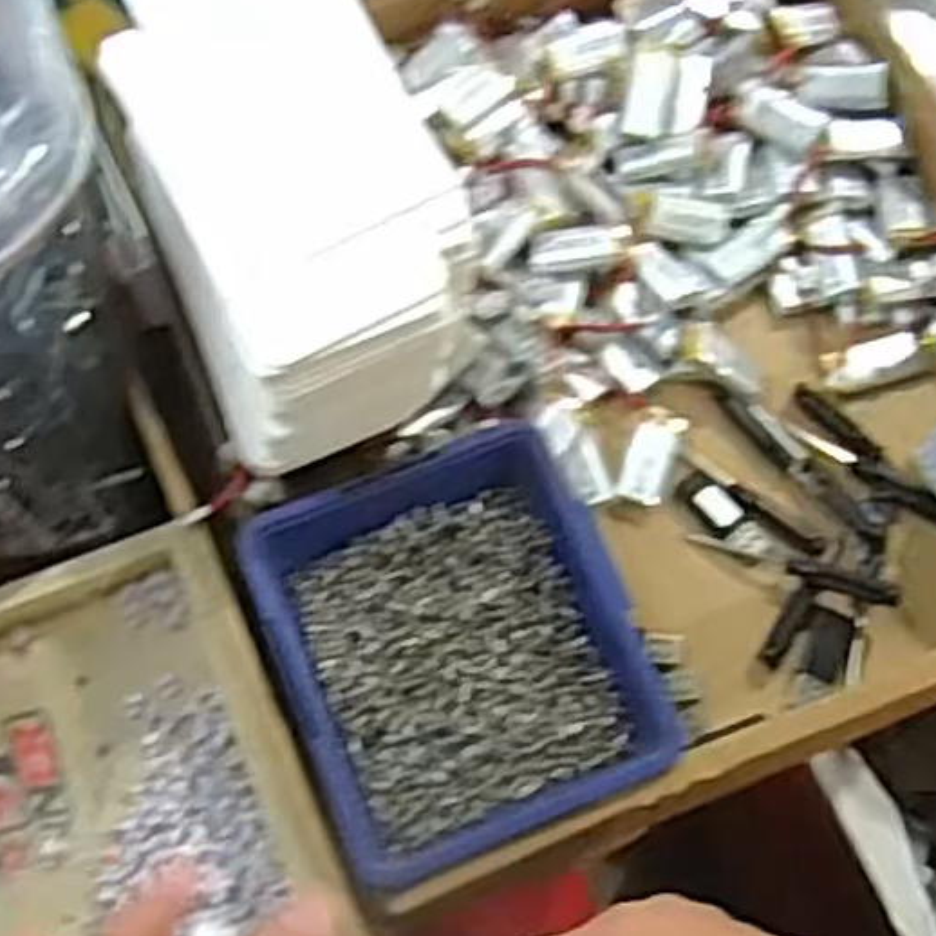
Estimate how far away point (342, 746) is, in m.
0.461
